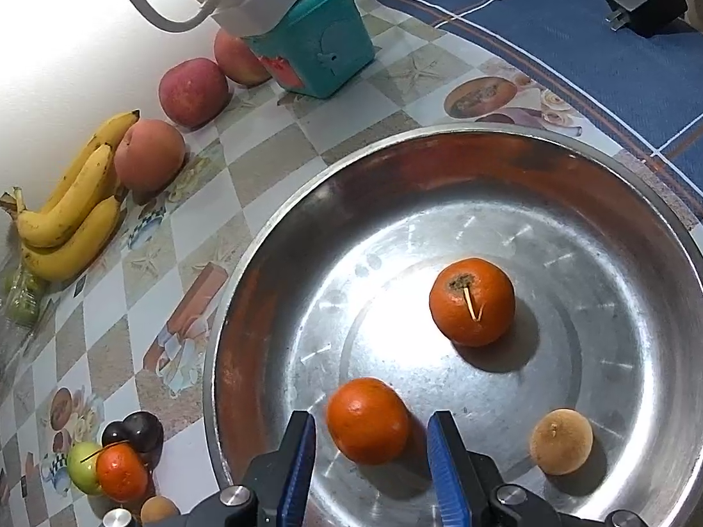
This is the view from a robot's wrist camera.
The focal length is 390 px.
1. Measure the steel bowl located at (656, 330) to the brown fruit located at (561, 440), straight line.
Roughly 68 mm.
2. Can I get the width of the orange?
Roughly 33 mm.
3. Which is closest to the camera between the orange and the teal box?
The orange.
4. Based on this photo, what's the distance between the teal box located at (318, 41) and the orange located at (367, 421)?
Roughly 260 mm.
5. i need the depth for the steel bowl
Roughly 137 mm.
